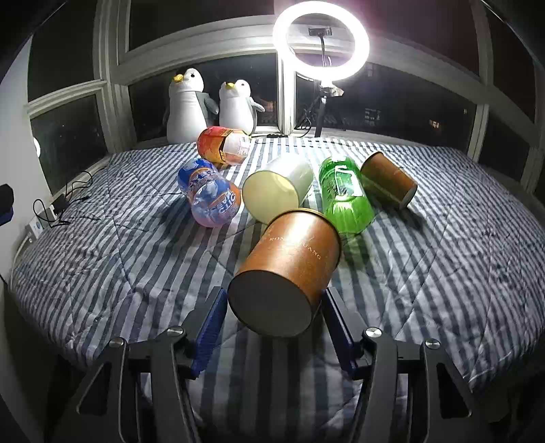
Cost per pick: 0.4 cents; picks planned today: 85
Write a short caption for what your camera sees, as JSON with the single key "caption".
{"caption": "A gripper at a striped cloth surface strewn with cups and bottles, with a bright ring light by the windows"}
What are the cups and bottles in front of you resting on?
They are resting on a bed-like or table surface covered with striped cloth.
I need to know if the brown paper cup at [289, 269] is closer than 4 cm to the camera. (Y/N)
N.
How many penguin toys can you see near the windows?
There are two penguin toys near the windows.
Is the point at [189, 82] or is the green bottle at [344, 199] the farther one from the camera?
point at [189, 82]
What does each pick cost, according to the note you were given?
Each pick costs 0.4 cents.
